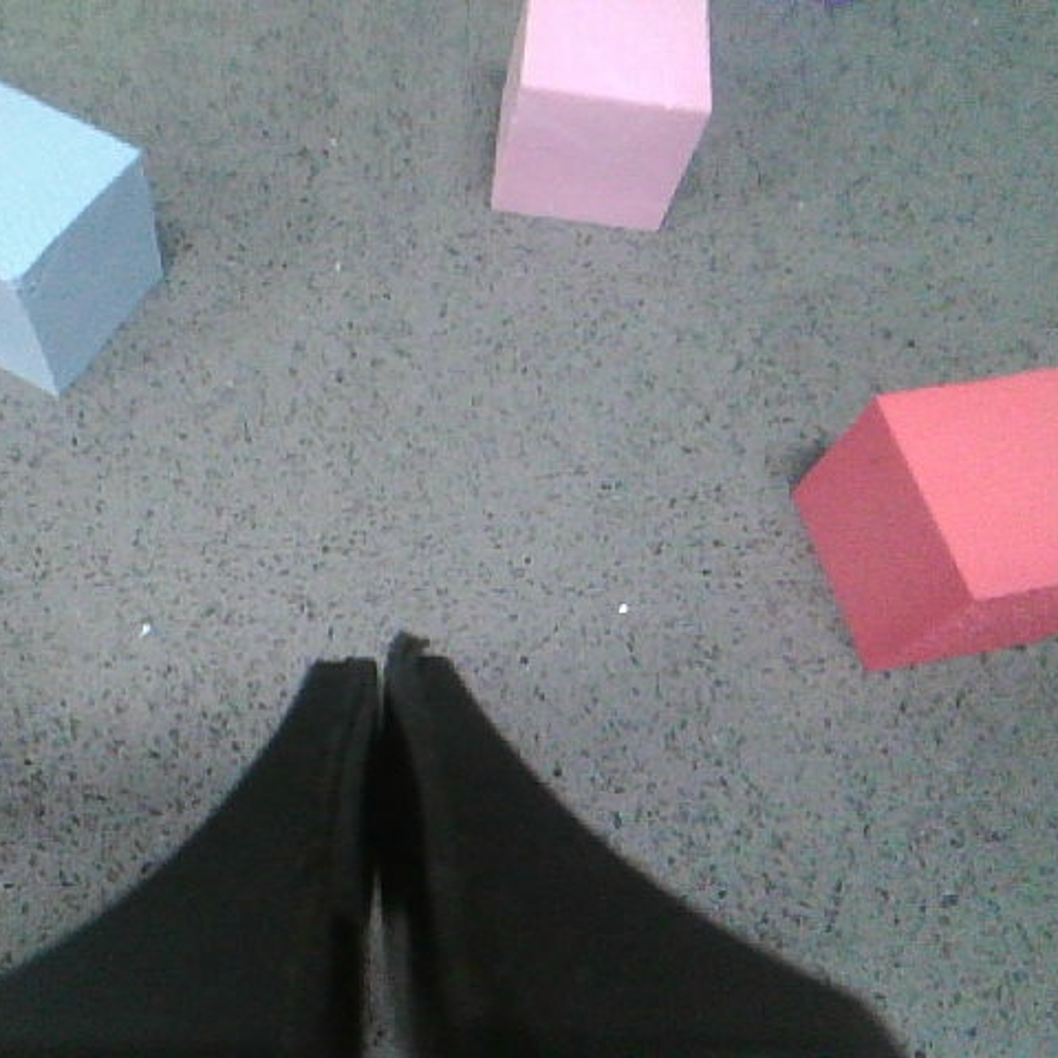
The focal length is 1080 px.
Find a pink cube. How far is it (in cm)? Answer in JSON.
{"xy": [942, 508], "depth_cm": 28.1}
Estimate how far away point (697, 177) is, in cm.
41.2
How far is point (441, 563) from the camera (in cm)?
33.0
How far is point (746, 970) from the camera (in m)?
0.063
